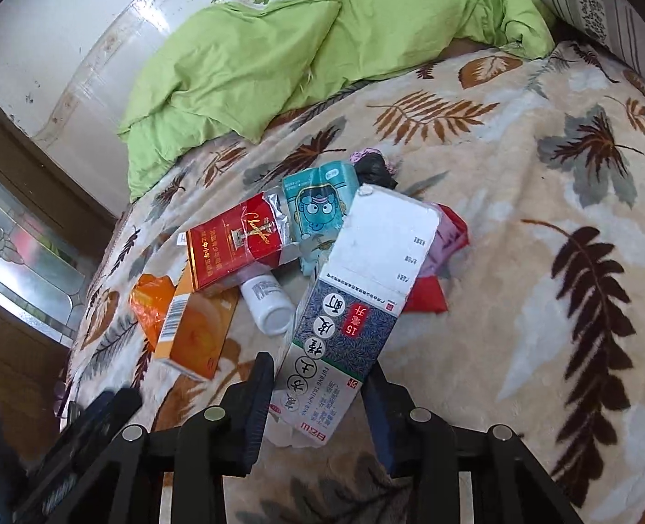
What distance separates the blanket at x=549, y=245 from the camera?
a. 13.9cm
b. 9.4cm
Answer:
a
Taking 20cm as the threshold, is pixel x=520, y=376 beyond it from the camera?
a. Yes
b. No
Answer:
b
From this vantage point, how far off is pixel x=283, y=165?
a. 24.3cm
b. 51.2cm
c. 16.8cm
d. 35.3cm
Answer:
d
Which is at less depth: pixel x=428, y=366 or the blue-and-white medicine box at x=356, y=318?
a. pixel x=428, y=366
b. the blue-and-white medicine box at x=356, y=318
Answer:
b
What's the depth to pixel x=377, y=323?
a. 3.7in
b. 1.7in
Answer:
a
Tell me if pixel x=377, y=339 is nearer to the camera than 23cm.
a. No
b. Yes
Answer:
b
